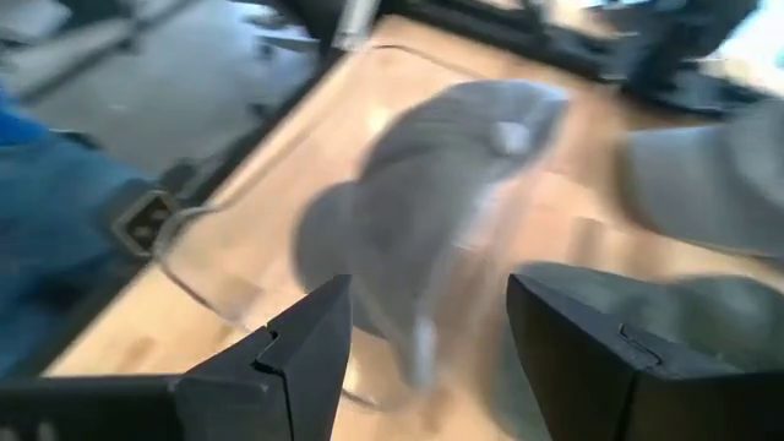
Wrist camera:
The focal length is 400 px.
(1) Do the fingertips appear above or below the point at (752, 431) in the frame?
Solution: Above.
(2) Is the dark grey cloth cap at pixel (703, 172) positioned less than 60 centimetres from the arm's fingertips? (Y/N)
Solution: Y.
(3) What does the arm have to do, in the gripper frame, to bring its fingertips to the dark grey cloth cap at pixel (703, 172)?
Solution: 28.1 centimetres right / 3.2 centimetres down / 27.3 centimetres forward.
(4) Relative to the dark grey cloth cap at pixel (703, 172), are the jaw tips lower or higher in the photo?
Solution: Lower.
